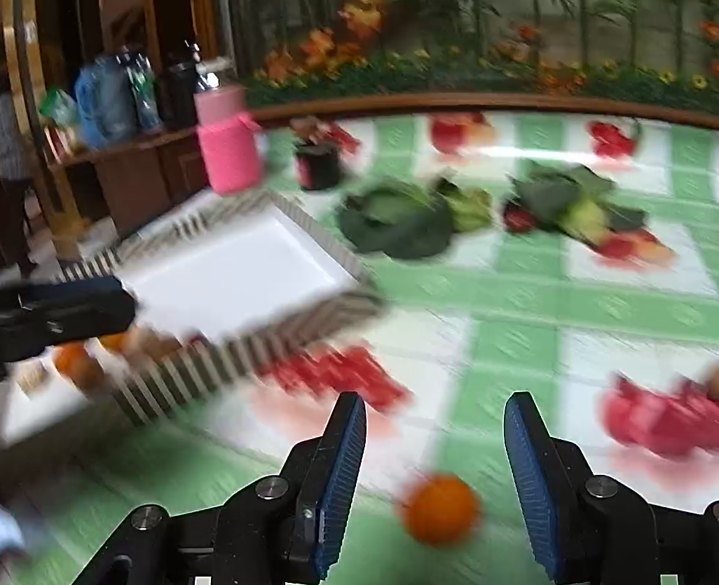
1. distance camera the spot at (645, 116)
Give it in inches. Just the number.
36.5
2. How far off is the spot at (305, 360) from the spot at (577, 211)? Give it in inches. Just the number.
10.2
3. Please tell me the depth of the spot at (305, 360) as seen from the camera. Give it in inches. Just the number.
10.8
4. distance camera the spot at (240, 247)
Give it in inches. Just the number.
16.6
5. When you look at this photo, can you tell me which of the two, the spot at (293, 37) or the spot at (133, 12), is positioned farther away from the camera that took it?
spot at (133, 12)
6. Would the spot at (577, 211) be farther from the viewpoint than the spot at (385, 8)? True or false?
False
